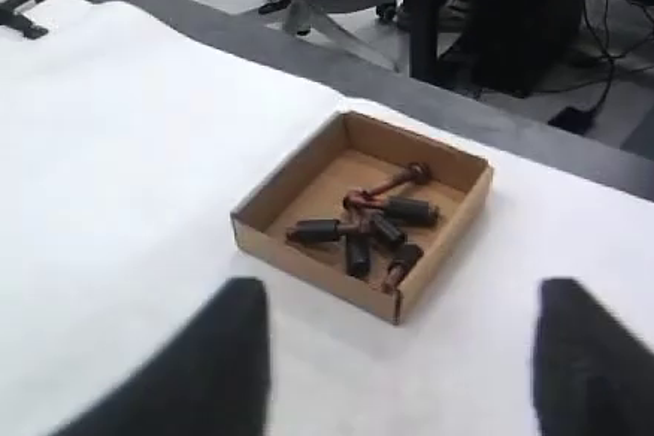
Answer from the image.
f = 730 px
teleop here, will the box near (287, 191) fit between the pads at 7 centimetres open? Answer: no
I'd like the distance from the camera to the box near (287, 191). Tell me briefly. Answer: The box near (287, 191) appears at a camera distance of 60.8 centimetres.
